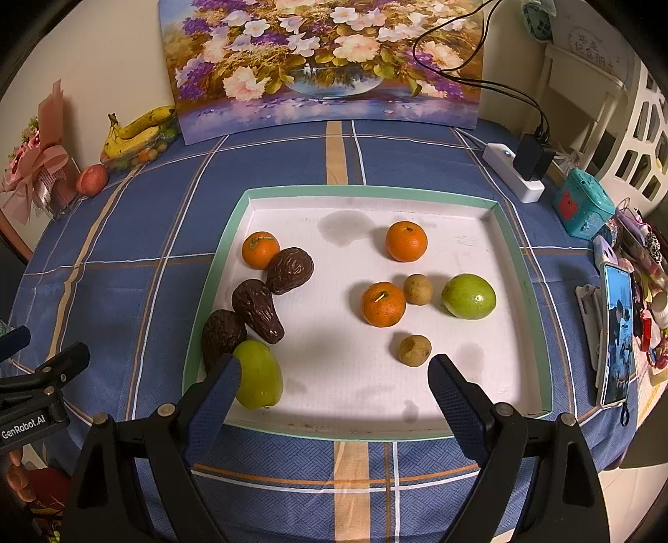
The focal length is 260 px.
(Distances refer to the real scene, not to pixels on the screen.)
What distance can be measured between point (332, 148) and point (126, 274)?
334 millimetres

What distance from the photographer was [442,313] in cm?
20.9

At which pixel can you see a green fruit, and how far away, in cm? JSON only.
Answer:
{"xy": [258, 374], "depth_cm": 16.0}

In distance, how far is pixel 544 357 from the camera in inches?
6.20

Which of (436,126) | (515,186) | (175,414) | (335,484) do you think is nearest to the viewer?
(175,414)

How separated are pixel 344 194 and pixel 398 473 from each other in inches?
10.41

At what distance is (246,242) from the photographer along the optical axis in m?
0.22

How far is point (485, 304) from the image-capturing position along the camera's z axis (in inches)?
7.01

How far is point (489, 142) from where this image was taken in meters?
0.37

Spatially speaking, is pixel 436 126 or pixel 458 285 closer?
pixel 458 285

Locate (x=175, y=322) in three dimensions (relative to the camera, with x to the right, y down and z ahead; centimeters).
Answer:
(-15.6, 3.6, 21.8)

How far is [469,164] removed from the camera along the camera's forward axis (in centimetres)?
32.2

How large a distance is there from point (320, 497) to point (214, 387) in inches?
5.36

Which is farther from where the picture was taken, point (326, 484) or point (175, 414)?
point (326, 484)

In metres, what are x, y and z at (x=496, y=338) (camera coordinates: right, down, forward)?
(0.147, 0.047, 0.193)

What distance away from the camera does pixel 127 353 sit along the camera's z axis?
201 millimetres

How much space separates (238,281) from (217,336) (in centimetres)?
7.0

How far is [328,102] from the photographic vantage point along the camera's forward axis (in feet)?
1.21
